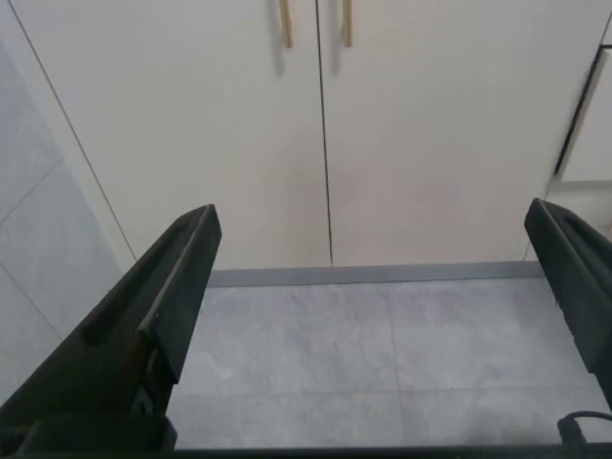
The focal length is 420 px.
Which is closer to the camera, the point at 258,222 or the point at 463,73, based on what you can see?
the point at 463,73

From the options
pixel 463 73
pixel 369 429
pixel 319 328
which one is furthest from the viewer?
pixel 319 328

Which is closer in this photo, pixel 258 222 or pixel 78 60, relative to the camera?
pixel 78 60

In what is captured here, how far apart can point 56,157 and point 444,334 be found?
800 millimetres

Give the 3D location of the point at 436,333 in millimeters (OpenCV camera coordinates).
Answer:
(284, 225, 876)

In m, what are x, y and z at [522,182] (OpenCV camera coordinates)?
(0.402, -0.087, 0.738)

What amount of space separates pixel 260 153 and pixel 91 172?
0.298 m

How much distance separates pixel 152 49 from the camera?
61.7cm

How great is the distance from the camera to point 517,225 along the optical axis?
802 millimetres

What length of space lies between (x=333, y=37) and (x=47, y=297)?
0.592 metres

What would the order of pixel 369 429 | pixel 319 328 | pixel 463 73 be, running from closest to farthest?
1. pixel 463 73
2. pixel 369 429
3. pixel 319 328

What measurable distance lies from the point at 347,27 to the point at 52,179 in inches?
20.70

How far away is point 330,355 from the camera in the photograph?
863 millimetres

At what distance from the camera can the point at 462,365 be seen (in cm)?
81.4

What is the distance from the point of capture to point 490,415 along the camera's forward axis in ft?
2.408

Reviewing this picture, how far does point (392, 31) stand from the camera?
1.913 feet

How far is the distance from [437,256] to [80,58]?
2.364 feet

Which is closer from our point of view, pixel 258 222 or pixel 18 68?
pixel 18 68

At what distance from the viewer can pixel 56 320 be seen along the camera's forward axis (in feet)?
2.303

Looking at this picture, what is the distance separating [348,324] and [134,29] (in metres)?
0.669

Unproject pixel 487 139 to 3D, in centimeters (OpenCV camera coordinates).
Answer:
(31.0, -15.4, 68.4)

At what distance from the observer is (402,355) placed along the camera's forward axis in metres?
0.847

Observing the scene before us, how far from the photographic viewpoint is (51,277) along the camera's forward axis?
69.8 cm
